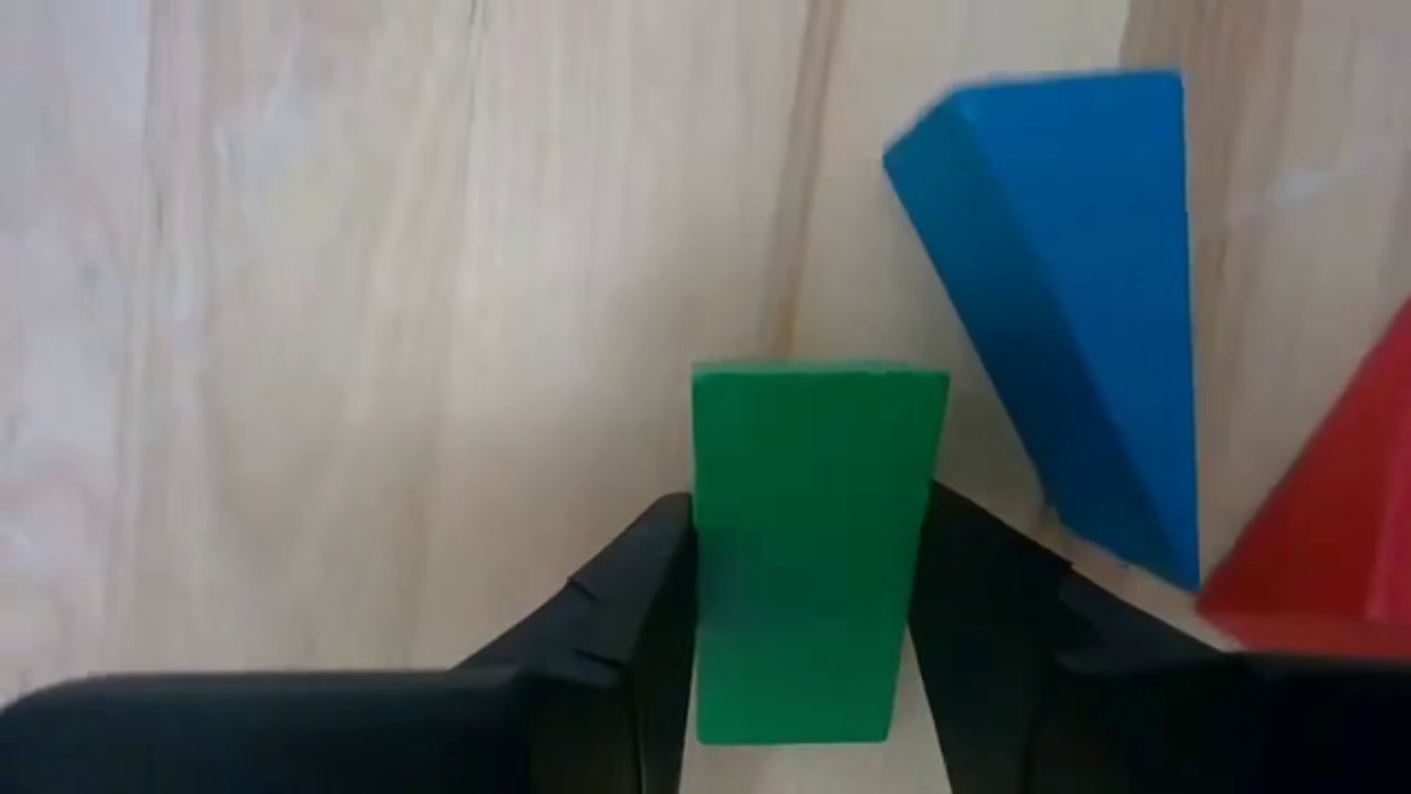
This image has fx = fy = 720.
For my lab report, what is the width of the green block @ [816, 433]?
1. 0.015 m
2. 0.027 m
2
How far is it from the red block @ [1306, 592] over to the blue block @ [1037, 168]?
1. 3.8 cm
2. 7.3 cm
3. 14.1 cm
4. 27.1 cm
2
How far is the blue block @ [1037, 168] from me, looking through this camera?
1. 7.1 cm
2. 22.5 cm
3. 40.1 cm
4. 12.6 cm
1
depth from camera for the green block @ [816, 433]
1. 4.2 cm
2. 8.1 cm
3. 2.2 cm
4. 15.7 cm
2
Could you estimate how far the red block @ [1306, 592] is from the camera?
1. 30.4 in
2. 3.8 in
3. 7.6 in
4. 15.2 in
2
